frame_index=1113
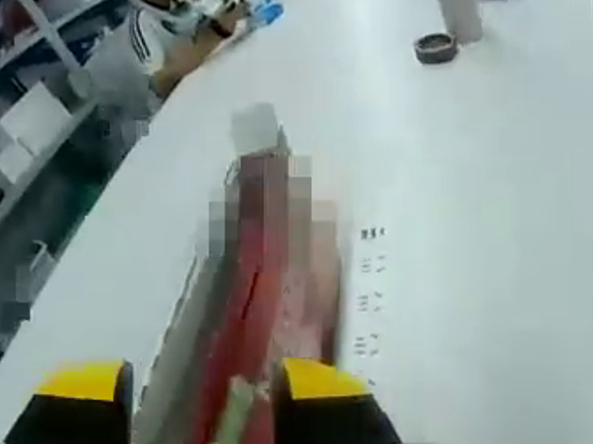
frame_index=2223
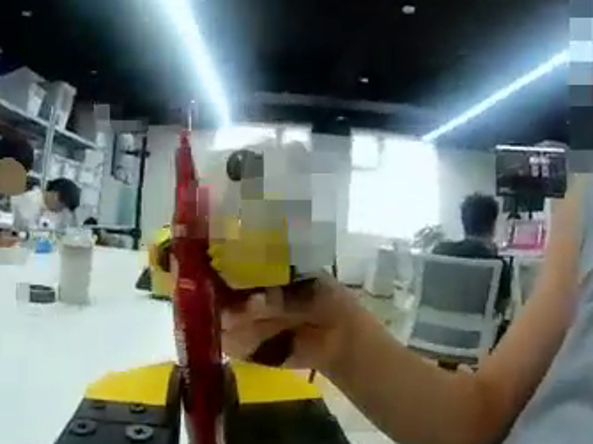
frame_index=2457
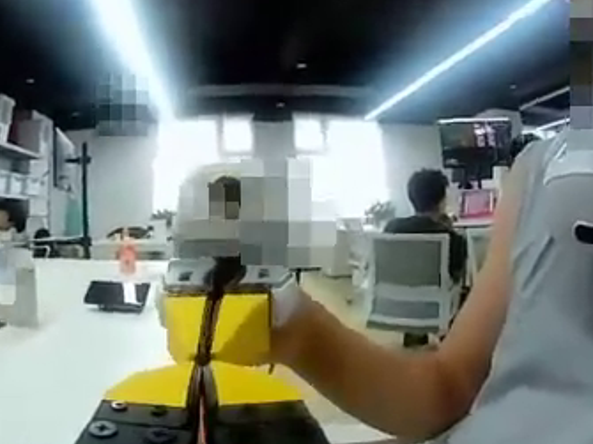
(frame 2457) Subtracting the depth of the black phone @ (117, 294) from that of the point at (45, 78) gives two thousand three hundred thirty-one millimetres.
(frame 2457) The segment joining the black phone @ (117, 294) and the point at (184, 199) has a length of seven hundred fifty-eight millimetres.
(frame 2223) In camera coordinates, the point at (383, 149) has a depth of five thousand two hundred sixteen millimetres.
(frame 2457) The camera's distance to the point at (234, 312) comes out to one hundred sixty-six millimetres.
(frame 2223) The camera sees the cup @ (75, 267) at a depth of six hundred eighty-five millimetres.
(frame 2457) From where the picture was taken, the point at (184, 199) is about two hundred forty-five millimetres away.
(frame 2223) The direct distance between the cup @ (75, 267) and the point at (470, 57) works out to three thousand seven hundred forty-nine millimetres.
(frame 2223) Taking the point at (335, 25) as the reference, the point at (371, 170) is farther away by two thousand two hundred ninety-four millimetres.
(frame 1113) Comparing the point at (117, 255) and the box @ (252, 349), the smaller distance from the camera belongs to the box @ (252, 349).
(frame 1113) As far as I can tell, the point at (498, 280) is three hundred one millimetres from the camera.
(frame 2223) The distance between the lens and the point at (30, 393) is three hundred millimetres.
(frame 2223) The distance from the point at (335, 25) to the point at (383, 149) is two thousand five hundred sixty-four millimetres.
